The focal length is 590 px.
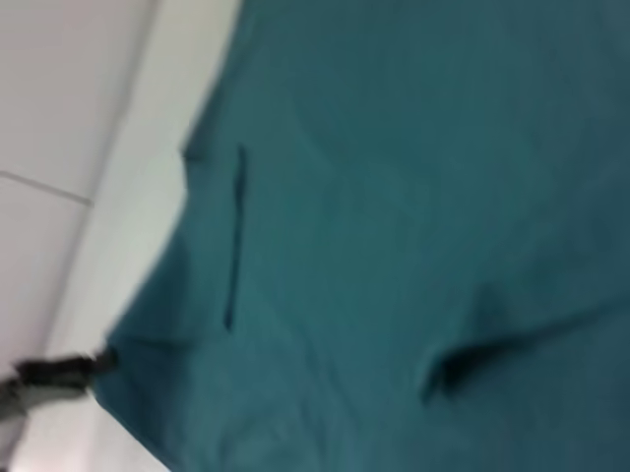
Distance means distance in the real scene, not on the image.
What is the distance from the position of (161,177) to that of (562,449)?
56.3cm

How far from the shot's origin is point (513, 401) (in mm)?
283

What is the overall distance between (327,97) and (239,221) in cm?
13.5

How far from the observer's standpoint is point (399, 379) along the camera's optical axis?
341 mm

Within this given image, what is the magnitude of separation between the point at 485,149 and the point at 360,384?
0.519ft

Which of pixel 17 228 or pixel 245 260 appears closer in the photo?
pixel 245 260

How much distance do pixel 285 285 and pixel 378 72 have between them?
0.176 metres

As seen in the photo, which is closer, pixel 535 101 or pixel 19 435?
pixel 535 101

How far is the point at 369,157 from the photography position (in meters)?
0.425

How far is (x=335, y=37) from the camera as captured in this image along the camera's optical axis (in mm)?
512

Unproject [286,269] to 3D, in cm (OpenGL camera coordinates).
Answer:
(-2.6, -2.4, -45.9)

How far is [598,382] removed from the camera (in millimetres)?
257

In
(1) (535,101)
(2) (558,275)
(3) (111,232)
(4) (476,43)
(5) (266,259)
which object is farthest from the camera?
(3) (111,232)

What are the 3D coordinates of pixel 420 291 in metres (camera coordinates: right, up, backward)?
(0.059, -0.031, -0.350)

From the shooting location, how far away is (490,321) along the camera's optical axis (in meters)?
0.306

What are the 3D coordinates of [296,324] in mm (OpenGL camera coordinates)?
(-17, -62, -428)

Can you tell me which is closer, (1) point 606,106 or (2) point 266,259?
(1) point 606,106

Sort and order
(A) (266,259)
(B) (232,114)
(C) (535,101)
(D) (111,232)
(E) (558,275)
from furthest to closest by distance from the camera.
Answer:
(D) (111,232) → (B) (232,114) → (A) (266,259) → (C) (535,101) → (E) (558,275)

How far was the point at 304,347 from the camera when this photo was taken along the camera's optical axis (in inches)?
16.31

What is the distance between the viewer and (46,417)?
0.763 metres

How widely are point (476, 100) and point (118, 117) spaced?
0.687 m

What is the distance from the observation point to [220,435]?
1.499 feet

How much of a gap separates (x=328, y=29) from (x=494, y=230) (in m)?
0.283
